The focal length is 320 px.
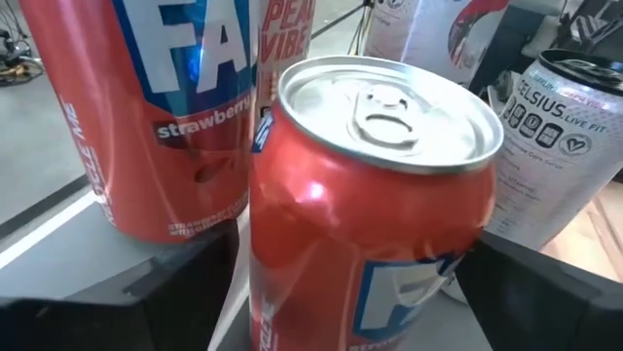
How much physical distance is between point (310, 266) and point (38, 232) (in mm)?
124

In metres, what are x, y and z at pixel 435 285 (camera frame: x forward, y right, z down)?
(0.083, 0.032, 0.028)

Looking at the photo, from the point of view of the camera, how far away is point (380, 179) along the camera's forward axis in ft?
0.214

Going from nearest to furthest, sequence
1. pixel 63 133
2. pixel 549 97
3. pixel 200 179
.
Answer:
pixel 200 179 → pixel 549 97 → pixel 63 133

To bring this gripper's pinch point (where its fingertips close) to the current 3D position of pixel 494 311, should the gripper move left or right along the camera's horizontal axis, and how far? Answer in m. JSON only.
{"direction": "right", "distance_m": 0.037}

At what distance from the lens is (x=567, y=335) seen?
0.204ft

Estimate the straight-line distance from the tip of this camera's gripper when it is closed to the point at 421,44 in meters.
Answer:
0.086

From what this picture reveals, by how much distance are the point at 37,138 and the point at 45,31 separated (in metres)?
2.085

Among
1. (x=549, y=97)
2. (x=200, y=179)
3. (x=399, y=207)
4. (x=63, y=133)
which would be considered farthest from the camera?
(x=63, y=133)

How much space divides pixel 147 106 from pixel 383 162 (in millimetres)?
66

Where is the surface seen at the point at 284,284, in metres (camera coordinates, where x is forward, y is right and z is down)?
(0.086, -0.008, 0.029)

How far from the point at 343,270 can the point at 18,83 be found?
275.0cm

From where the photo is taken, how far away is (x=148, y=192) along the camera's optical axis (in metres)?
0.108

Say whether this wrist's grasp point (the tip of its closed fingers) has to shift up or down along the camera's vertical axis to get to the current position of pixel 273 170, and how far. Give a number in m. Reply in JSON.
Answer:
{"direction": "up", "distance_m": 0.021}

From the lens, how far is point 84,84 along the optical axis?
8.1 cm

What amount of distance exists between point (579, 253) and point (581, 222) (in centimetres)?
5.8

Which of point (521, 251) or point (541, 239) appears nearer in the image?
point (521, 251)

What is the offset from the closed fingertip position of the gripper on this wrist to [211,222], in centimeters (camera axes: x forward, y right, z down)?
(1.8, -5.2, -0.1)

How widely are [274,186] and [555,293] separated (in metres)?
0.064

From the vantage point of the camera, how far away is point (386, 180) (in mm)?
65

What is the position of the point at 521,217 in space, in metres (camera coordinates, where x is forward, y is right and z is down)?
(0.160, 0.106, 0.020)

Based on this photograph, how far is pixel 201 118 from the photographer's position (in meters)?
0.096

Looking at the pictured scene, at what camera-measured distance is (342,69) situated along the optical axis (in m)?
0.092

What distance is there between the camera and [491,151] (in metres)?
0.069

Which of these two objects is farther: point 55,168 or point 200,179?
point 55,168

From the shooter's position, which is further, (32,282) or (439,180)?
(32,282)

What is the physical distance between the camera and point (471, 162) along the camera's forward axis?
6.7 centimetres
